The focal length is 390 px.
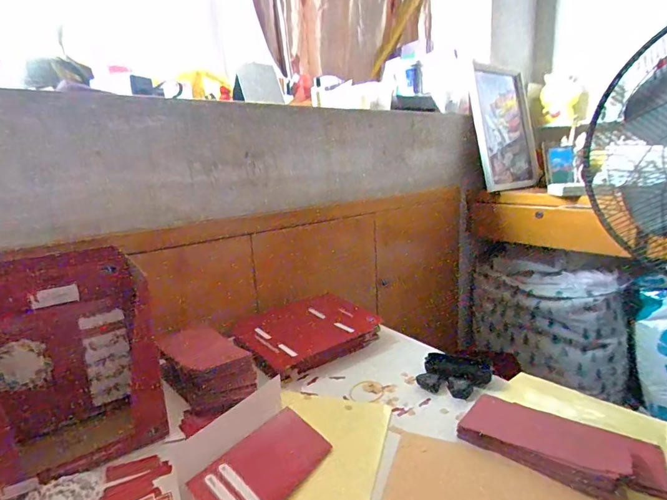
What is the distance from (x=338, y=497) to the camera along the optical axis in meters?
0.458

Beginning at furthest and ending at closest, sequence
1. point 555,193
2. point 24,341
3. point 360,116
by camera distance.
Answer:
1. point 555,193
2. point 360,116
3. point 24,341

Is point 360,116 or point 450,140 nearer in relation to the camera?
point 360,116

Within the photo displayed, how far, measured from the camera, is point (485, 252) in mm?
1399

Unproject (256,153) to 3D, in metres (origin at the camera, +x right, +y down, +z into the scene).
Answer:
(-0.175, -0.219, 0.894)

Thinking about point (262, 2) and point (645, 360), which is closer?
point (645, 360)

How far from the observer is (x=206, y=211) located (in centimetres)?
84.8

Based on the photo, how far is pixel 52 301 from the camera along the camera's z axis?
55.9 cm

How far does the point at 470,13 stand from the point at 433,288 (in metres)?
0.985

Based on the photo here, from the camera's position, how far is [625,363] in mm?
1218

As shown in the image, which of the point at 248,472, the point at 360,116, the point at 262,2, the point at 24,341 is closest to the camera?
the point at 248,472

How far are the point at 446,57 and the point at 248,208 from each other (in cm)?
101.7

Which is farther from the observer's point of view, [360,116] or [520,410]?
[360,116]

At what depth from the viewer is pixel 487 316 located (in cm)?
141.3

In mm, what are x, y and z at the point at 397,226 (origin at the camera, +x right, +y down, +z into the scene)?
(228, -84, 1411)

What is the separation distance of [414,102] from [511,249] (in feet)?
1.980

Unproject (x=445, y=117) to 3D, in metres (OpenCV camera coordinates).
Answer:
(0.370, -0.437, 1.299)

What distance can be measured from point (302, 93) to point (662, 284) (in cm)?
130.2

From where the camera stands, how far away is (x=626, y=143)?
0.736 metres

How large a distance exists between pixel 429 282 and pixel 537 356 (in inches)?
17.24

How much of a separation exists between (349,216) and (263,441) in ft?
2.188

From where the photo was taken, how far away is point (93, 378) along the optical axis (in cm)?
56.9

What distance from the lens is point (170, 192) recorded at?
31.24 inches
